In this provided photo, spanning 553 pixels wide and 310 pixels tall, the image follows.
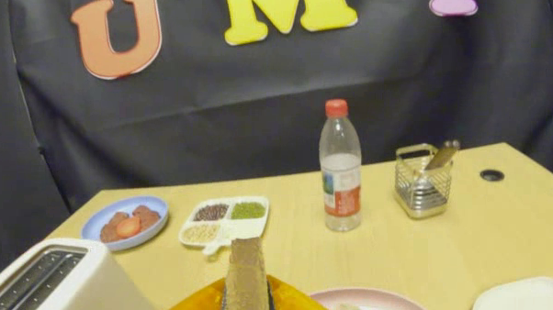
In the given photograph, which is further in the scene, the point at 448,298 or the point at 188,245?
the point at 188,245

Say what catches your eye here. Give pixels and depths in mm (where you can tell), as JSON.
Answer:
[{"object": "wire holder", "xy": [423, 184]}, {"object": "water bottle", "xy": [341, 167]}, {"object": "wooden table", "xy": [399, 253], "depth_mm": 390}]

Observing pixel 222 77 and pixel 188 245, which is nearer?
pixel 188 245

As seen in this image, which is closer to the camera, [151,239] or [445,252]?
[445,252]

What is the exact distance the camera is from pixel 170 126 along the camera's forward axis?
0.800m

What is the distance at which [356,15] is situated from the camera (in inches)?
26.74

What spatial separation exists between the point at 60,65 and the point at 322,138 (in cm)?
85.7

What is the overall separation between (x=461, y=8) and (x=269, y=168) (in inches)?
31.02

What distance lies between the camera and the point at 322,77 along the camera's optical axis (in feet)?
2.447

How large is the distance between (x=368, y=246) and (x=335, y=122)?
0.729ft

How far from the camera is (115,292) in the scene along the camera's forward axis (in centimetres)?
21.4

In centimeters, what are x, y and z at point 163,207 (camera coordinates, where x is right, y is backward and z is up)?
(-23.5, -57.7, -12.8)

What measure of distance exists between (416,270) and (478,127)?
647 mm

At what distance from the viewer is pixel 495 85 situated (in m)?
0.685

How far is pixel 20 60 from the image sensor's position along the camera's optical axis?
2.125 feet

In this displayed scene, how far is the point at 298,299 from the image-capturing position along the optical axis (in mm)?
117

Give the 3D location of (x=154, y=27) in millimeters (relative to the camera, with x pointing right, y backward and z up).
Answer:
(-340, -712, 413)

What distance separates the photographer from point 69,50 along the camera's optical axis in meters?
0.710
